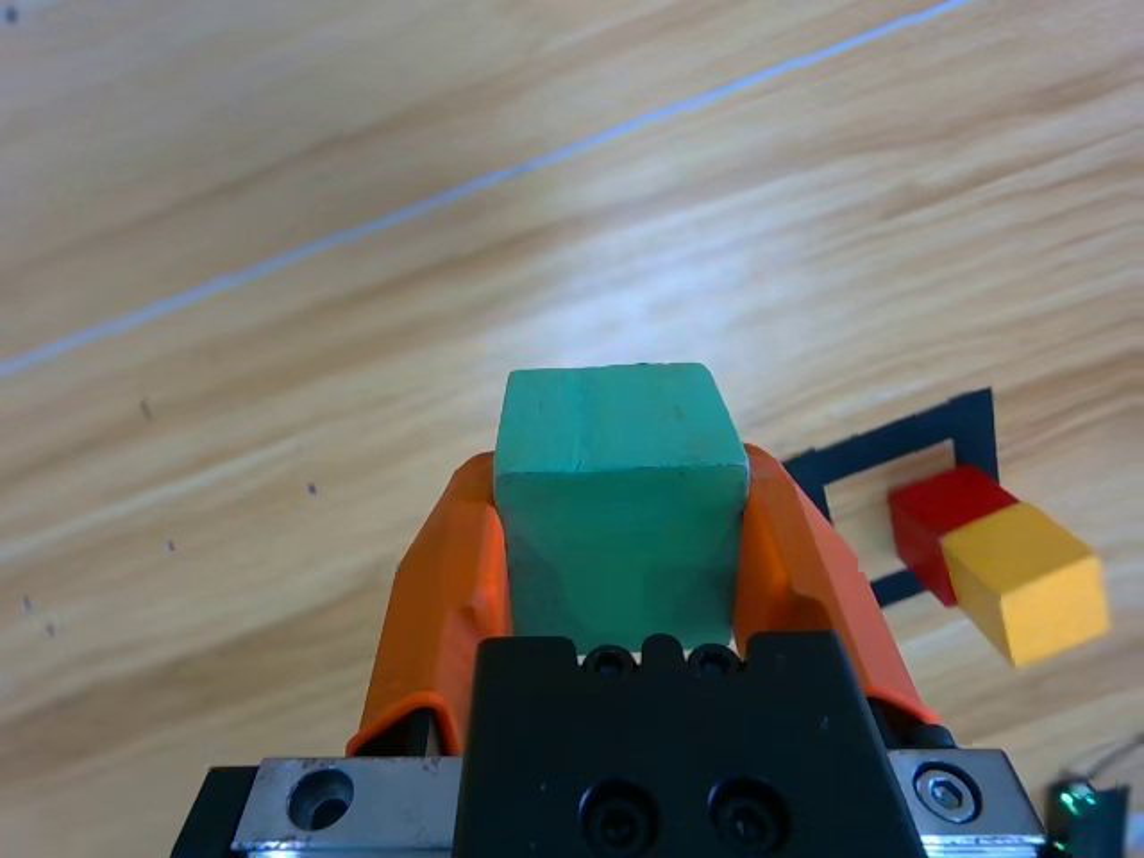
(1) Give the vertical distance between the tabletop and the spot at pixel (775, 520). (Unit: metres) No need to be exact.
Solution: 0.18
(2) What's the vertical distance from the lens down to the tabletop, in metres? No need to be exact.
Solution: 0.27
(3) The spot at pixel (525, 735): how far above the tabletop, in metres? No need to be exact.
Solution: 0.22
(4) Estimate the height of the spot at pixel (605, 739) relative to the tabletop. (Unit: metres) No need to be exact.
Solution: 0.22
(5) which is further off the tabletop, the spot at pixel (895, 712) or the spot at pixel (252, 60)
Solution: spot at pixel (895, 712)
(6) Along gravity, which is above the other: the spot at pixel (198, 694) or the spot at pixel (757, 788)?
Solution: spot at pixel (757, 788)
